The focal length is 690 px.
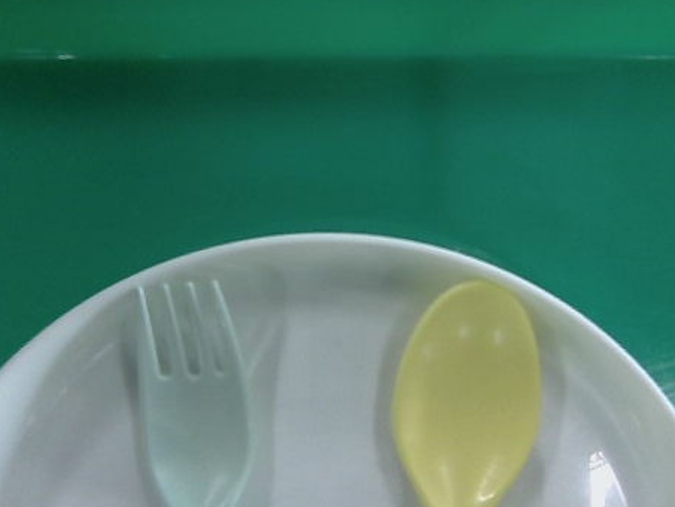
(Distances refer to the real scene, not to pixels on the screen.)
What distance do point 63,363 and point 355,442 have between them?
6.8cm

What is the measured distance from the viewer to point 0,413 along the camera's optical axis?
0.158 meters

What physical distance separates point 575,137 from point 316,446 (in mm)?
97

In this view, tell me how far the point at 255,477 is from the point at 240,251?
0.056m

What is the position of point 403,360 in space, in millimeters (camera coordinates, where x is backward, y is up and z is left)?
(-162, -25, -15)

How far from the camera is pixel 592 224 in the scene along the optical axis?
0.544ft

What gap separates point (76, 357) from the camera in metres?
0.160

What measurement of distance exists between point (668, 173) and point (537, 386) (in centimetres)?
6.1

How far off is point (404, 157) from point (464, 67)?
0.084 feet

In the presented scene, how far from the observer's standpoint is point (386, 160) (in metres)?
0.166

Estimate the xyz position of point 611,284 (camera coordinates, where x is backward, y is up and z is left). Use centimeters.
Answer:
(-16.7, -0.8, -6.8)

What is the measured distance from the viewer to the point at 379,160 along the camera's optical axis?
16.6 centimetres

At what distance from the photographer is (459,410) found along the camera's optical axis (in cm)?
16.1

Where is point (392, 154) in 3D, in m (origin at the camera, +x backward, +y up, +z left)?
(-0.165, 0.024, -0.013)

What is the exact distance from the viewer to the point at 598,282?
16.8 centimetres

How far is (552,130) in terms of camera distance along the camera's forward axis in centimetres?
16.3

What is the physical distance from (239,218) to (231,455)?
0.055 meters

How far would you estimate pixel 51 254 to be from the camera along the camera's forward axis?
17.1 cm
